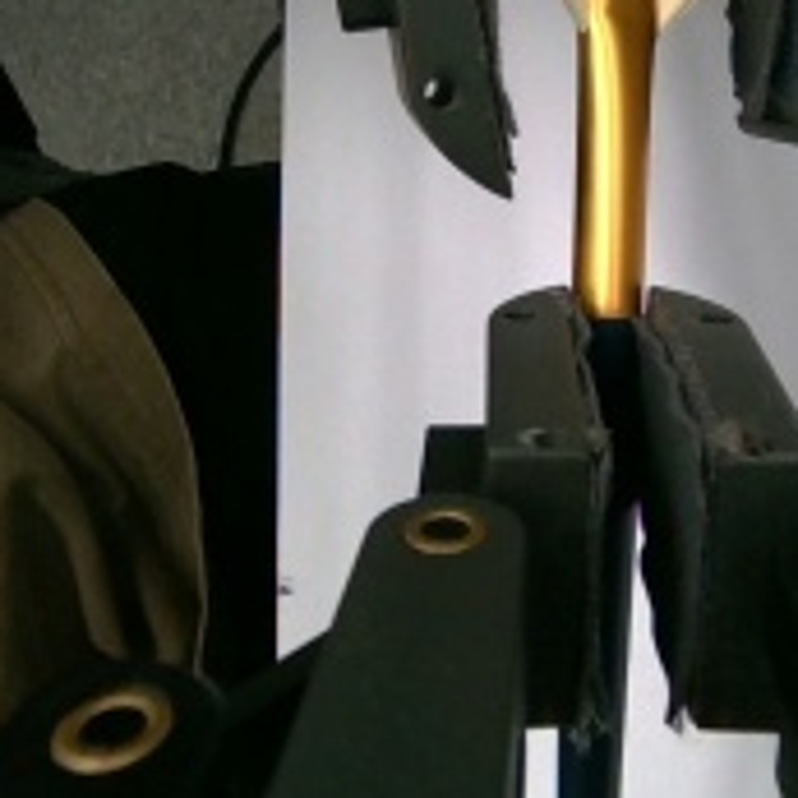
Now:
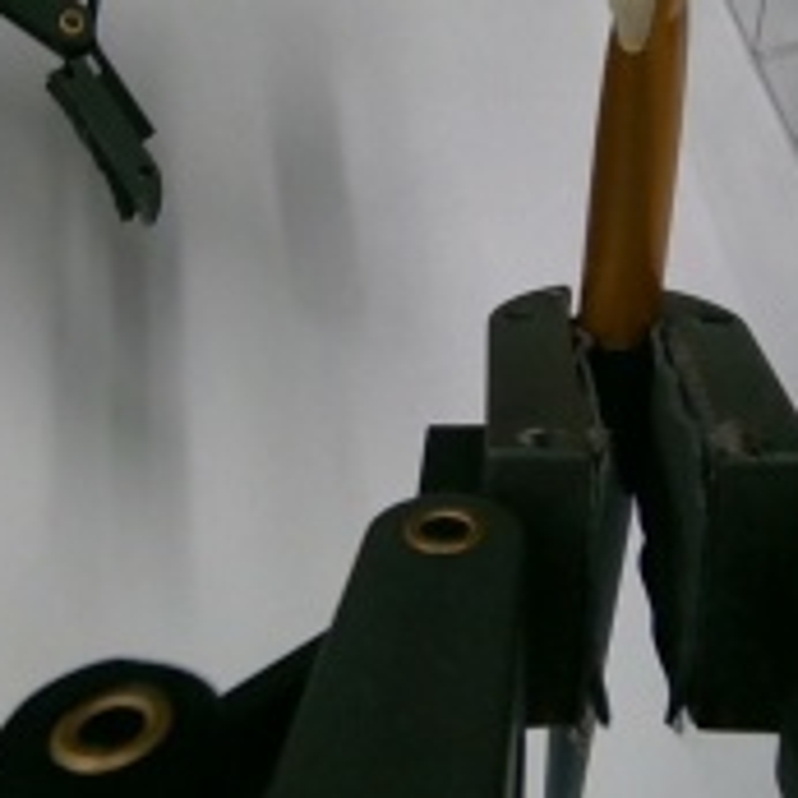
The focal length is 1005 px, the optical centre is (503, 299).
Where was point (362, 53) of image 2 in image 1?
out of view
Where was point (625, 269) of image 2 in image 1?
moved
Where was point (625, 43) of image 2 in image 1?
moved
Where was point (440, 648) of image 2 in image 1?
on the gripper
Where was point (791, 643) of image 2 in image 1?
on the gripper
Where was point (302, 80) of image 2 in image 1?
out of view
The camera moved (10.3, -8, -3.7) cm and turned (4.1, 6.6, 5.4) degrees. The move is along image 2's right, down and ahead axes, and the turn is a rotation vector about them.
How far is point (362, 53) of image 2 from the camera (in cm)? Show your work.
In image 1: out of view, so can't triangulate
Depth ≈ 34.3 cm
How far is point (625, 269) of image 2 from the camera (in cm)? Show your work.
In image 1: it moved, so can't triangulate
Depth ≈ 9.8 cm
